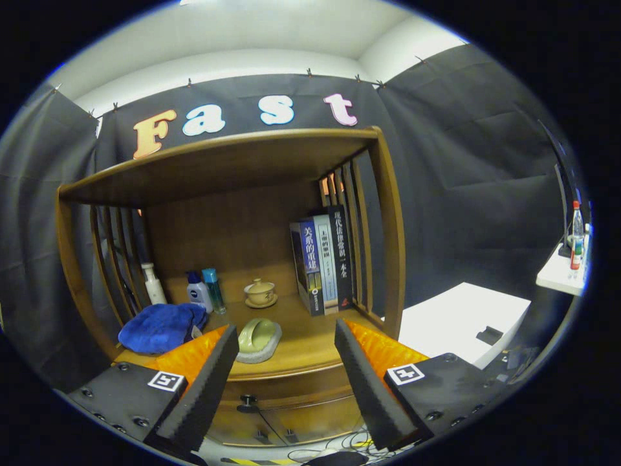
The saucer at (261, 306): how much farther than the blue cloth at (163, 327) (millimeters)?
220 mm
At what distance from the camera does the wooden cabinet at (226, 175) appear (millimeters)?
405 mm
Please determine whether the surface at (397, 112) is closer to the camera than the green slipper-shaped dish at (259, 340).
nope
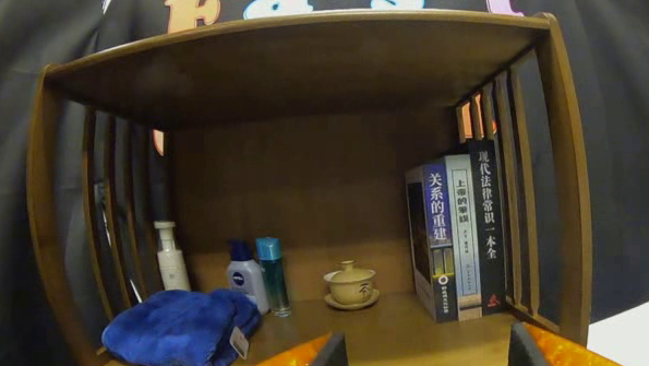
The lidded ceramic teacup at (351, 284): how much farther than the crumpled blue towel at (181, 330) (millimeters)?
170 mm
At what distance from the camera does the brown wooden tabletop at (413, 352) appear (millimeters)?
366 mm
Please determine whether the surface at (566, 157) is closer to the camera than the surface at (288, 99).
yep
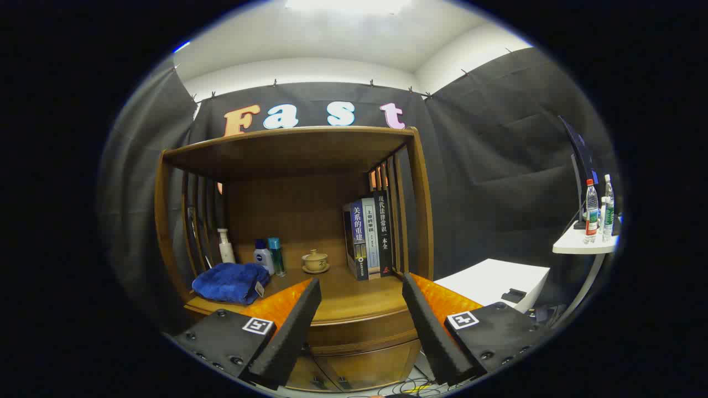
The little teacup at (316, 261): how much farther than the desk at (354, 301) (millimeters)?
182 mm
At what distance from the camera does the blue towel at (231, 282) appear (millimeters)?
307 mm
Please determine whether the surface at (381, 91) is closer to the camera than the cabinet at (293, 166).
nope
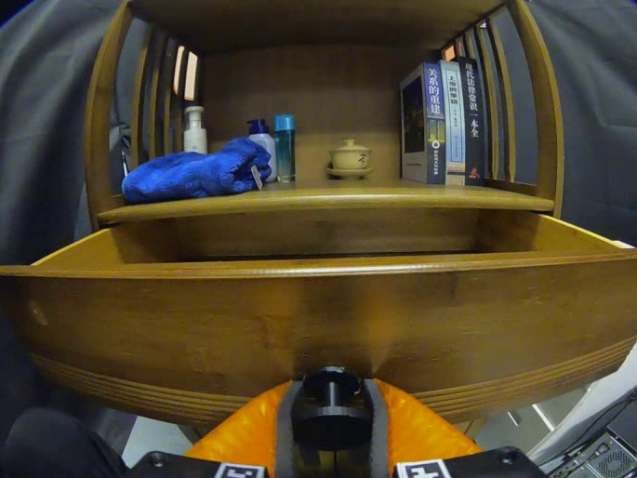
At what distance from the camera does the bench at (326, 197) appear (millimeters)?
299 mm
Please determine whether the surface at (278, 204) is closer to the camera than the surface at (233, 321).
nope
